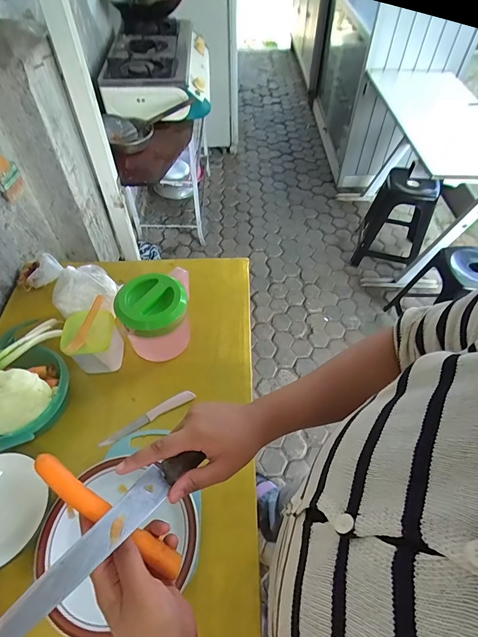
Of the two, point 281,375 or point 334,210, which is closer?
point 281,375

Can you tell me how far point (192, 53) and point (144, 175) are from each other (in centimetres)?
73.1

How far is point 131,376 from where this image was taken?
74.4cm

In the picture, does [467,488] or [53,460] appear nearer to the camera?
[467,488]

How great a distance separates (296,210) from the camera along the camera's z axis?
226.1 cm

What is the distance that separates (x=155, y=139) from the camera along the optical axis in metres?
1.34

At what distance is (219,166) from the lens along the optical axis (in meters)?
2.48

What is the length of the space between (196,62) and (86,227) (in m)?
0.95

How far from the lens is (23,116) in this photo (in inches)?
33.63

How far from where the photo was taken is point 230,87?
2.08m

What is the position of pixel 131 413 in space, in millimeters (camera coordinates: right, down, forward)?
(-214, 190, 705)

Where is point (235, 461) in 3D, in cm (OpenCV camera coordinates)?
(-0.3, 14.8, 36.4)

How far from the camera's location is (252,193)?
235.0 centimetres

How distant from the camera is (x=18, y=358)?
676mm

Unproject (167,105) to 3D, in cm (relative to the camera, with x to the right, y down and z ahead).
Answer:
(-27.8, -83.1, 138.1)

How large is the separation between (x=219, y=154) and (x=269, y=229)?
0.80 meters

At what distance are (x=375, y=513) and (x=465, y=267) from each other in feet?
4.60

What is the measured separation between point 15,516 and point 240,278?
2.149ft

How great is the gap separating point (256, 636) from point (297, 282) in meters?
1.58

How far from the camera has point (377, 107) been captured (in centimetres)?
161.5

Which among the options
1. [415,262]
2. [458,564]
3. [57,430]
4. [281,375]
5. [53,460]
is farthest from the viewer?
[415,262]

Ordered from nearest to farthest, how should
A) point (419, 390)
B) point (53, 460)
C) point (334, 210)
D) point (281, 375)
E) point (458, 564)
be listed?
point (458, 564)
point (419, 390)
point (53, 460)
point (281, 375)
point (334, 210)

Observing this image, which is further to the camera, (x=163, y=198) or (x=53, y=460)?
(x=163, y=198)
